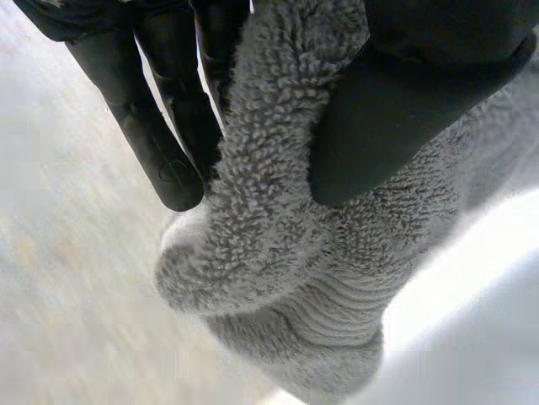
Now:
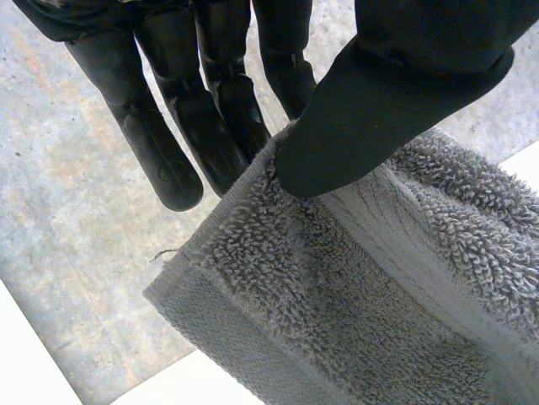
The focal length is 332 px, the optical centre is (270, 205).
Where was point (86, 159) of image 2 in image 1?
[15, 303]
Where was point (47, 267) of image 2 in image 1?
out of view
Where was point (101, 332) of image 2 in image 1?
out of view
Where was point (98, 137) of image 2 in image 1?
[32, 277]
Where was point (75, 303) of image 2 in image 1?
out of view
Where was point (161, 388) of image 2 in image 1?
out of view
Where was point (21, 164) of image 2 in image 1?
out of view
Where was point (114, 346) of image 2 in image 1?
out of view
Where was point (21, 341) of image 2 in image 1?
out of view
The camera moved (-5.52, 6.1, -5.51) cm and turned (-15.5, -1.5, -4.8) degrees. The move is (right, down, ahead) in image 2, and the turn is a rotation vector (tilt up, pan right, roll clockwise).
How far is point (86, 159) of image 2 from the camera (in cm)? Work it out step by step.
Same point in image 1: (15, 303)
Lens distortion: small
Without the rotation = (15, 303) rotated by (15.5, 1.5, 4.8) degrees = (33, 190)
Parallax in x = 33 − 86 = -53 px
Pixels from centre = 33 − 270 = -237 px
Depth = (focal length × move right − pixels from centre × move ahead) / parallax = (332 × (-5.52) − (-237) × (-5.51)) / (-53) = (-1832.64 − 1305.87) / (-53) = -3138.51 / (-53) = 59.2 cm
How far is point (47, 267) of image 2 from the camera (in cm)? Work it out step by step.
Same point in image 1: out of view, so can't triangulate
Estimated depth ≈ 58.6 cm
